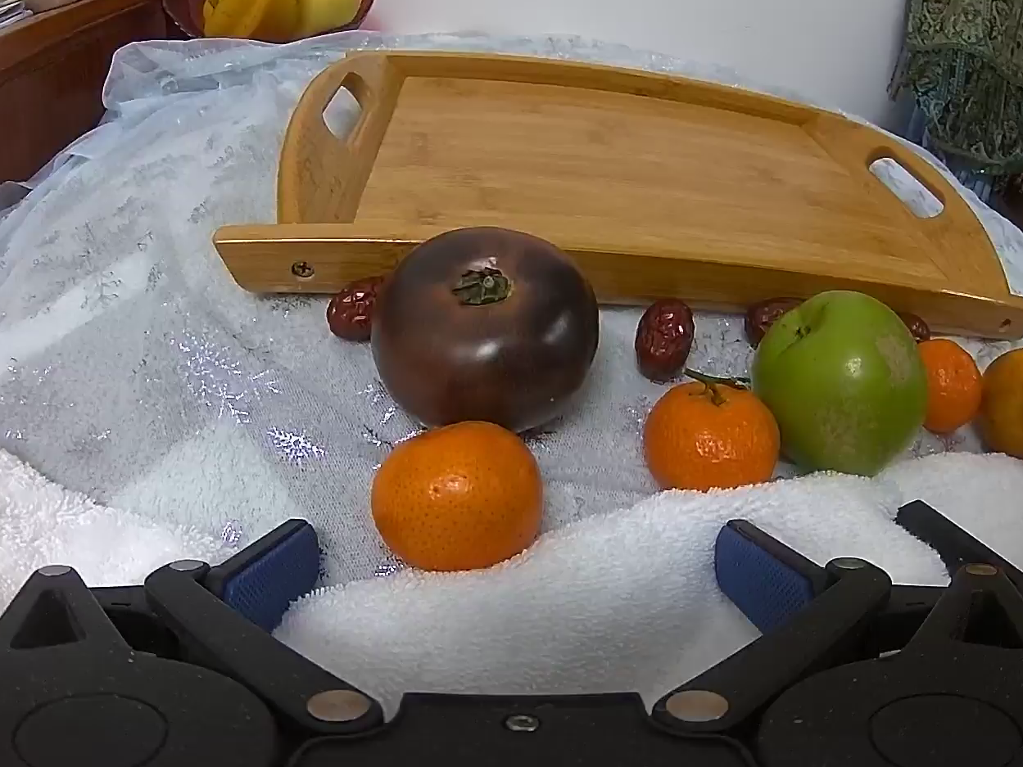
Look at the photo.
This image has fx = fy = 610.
Q1. Would lifting the wooden tray at column 712, row 195 straight up in the picture leave it on the left side of the image?
A1. No

Q2. Is the pixel column number of the cloth at column 89, row 328 higher than that of the image's centre column?
A2. No

